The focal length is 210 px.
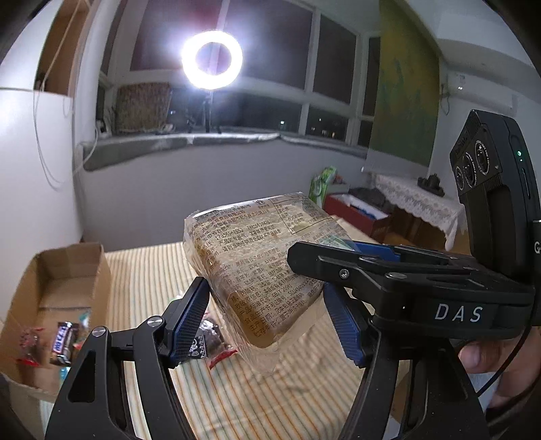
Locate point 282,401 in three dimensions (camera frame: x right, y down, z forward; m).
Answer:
(0.017, 0.187, 0.162)

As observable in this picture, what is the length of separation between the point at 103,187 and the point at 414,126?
2069mm

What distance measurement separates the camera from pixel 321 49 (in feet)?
4.570

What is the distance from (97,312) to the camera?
170 mm

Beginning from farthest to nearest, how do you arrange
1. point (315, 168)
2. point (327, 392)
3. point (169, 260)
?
point (315, 168)
point (169, 260)
point (327, 392)

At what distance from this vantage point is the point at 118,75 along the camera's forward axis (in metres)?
0.818

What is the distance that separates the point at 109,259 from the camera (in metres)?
0.313

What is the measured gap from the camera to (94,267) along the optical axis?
10.36 inches

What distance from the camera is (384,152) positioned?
1.191 metres

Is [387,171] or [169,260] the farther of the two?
[387,171]

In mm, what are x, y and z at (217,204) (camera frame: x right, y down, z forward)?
(-207, -87, 862)

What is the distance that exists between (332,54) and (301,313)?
7.503 ft

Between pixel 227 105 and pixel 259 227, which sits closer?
pixel 259 227

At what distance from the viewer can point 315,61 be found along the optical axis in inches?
56.77

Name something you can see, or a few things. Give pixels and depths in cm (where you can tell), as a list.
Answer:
- open cardboard box [71, 271]
- bread pack [257, 271]: 10.7 cm

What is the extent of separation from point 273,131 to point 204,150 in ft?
3.521

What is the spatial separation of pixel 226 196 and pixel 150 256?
1.808 feet

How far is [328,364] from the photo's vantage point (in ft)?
0.679
